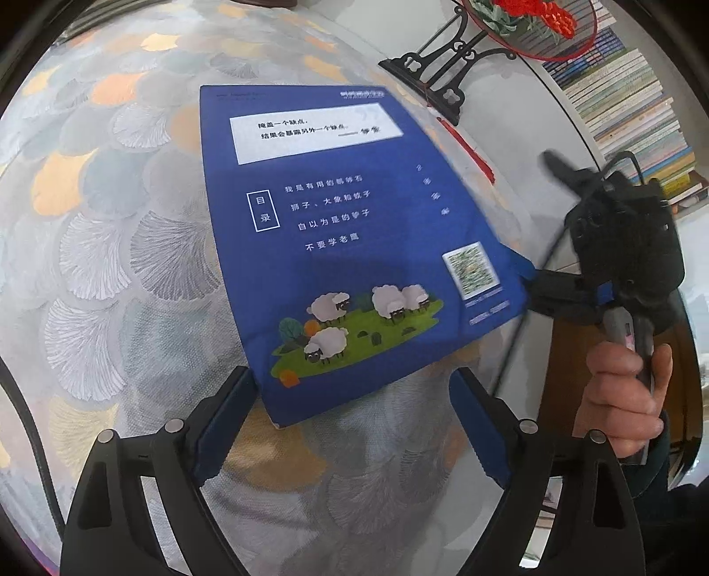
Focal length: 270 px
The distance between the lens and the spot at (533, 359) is 250 millimetres.
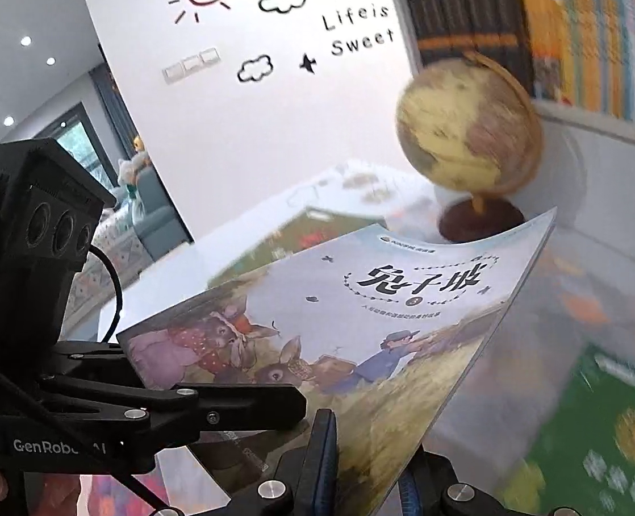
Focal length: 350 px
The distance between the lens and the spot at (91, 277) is 1567 millimetres.
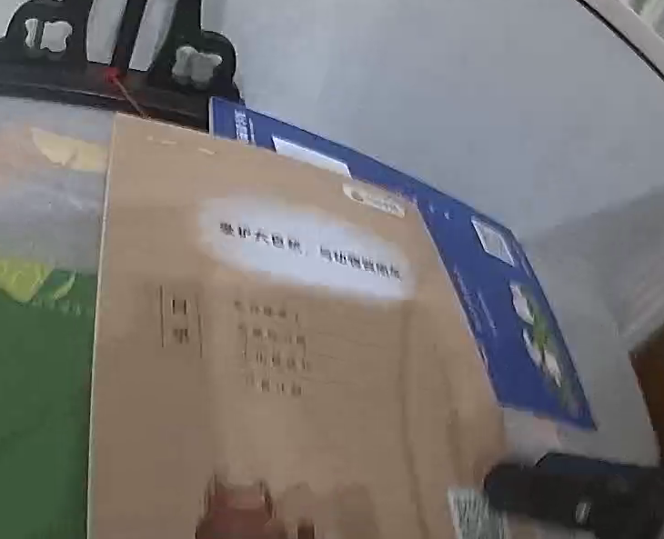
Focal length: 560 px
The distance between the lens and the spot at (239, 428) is 144 millimetres.
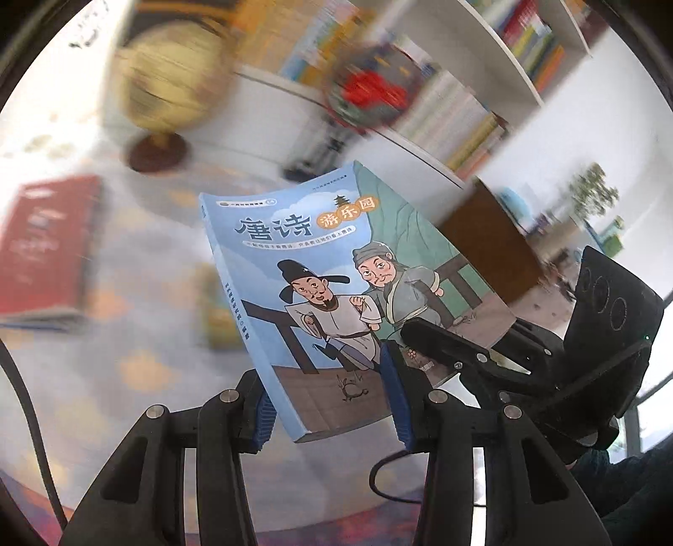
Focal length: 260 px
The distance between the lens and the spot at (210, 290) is 286 millimetres.
